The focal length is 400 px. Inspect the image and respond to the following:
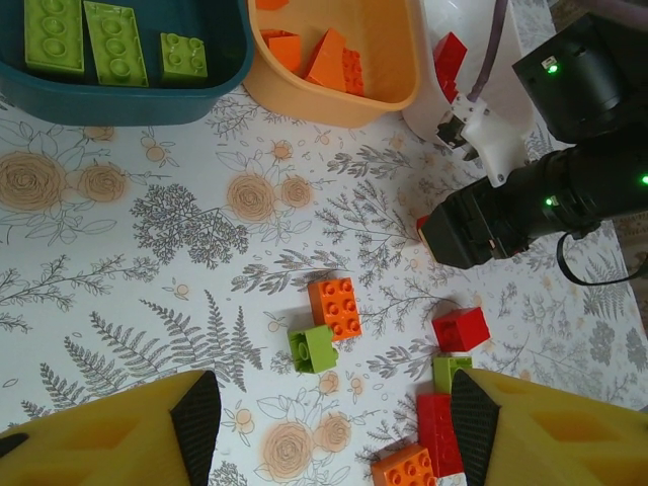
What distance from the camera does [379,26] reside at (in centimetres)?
40.2

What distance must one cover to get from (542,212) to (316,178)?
0.184m

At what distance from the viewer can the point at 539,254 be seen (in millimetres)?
504

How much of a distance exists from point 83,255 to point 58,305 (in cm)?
3.3

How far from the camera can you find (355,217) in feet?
1.209

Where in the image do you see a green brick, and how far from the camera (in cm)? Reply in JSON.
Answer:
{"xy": [312, 348], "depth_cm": 28.3}

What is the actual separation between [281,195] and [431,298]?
0.181 meters

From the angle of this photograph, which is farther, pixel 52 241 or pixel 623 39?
pixel 52 241

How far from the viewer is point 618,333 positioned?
0.557 meters

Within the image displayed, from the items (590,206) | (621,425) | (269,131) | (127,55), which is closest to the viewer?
(621,425)

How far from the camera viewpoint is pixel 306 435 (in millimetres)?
298

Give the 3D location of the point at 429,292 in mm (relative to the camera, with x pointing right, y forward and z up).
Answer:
(102, 394, -48)

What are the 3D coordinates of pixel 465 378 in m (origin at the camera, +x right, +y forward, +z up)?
(0.030, 0.084, -0.029)

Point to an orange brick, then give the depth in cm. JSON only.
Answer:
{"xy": [336, 307], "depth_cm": 31.1}

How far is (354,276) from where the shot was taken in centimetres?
35.3

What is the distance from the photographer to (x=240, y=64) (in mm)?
271

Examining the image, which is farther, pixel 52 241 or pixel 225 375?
pixel 225 375

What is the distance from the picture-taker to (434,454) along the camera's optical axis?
1.077 ft

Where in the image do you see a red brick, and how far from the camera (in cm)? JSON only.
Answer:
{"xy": [461, 328], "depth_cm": 36.1}

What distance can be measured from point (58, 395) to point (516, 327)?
0.435 m
